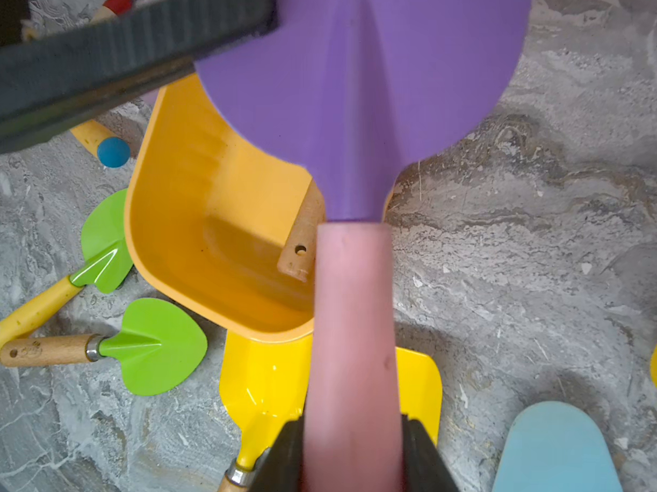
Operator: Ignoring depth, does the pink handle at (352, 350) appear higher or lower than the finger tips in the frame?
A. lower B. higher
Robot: B
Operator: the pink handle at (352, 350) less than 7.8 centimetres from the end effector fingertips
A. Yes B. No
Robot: A
